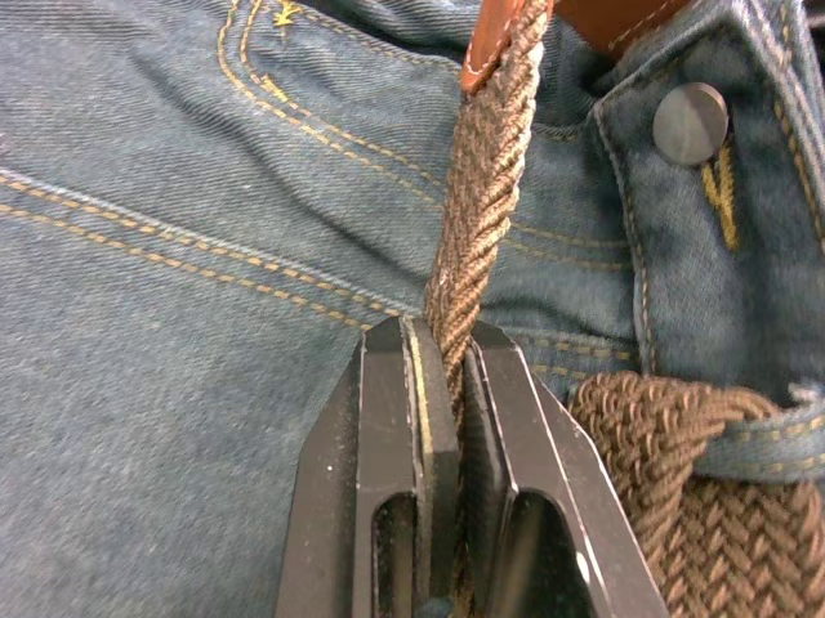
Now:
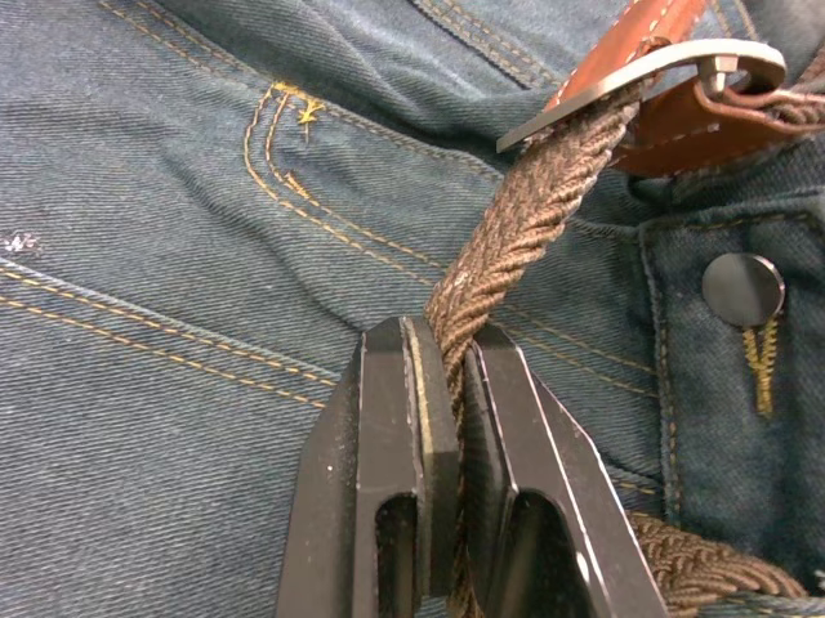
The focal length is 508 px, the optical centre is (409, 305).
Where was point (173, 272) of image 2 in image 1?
[147, 171]
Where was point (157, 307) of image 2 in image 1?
[132, 206]
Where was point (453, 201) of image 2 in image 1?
[432, 105]
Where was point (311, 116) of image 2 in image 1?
[287, 19]
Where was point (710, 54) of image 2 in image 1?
out of view
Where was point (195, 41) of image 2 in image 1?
out of view
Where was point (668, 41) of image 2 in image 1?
out of view
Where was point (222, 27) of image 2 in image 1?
out of view
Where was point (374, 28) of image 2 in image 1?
out of view
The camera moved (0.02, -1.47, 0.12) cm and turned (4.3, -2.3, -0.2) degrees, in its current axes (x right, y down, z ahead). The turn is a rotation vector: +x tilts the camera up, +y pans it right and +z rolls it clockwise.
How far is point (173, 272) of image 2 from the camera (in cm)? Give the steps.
Match in image 1: (147, 171)
Lens distortion: small
Without the rotation = (147, 171) rotated by (-4.3, 2.3, 0.2) degrees = (177, 212)
Parallax in y = 212 - 272 = -60 px
Pixels from centre = 212 - 305 = -93 px
Depth = (focal length * move down - pixels from centre * move ahead) / parallax = (508 * (-1.47) - (-93) * 0.12) / (-60) = (-746.76 - (-11.16)) / (-60) = -735.6 / (-60) = 12.3 cm
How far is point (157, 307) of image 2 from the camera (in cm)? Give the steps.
Match in image 1: (132, 206)
Lens distortion: small
Without the rotation = (132, 206) rotated by (-4.3, 2.3, 0.2) degrees = (161, 246)
Parallax in y = 246 - 307 = -61 px
Pixels from centre = 246 - 305 = -59 px
Depth = (focal length * move down - pixels from centre * move ahead) / parallax = (508 * (-1.47) - (-59) * 0.12) / (-61) = (-746.76 - (-7.08)) / (-61) = -739.68 / (-61) = 12.1 cm
